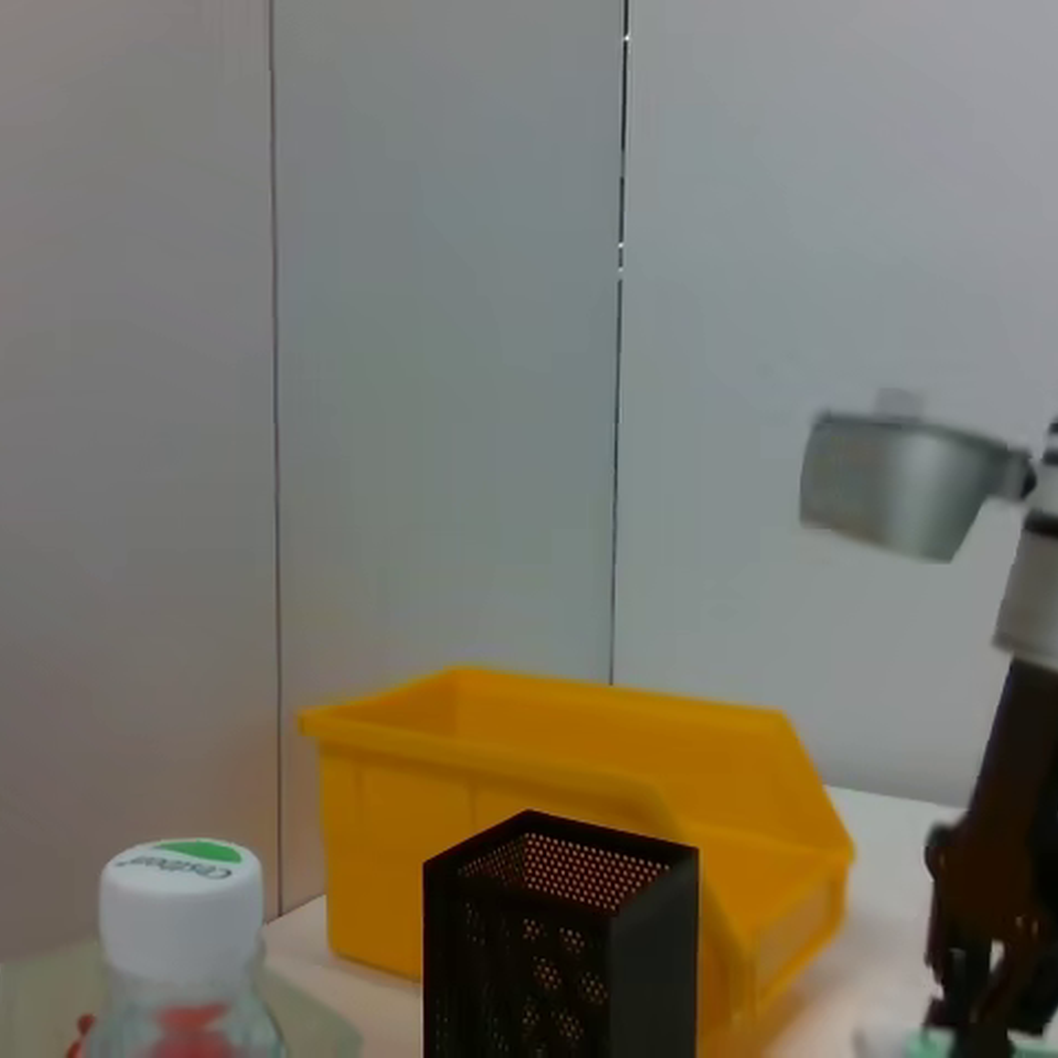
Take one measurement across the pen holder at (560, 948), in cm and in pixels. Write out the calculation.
Actual size ≈ 9.7 cm
Edge pixels: (424, 934), (699, 934)
Size in pixels = 699 - 424 = 275 px
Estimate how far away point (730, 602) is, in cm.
97.8
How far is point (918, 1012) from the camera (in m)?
0.587
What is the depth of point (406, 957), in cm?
60.9
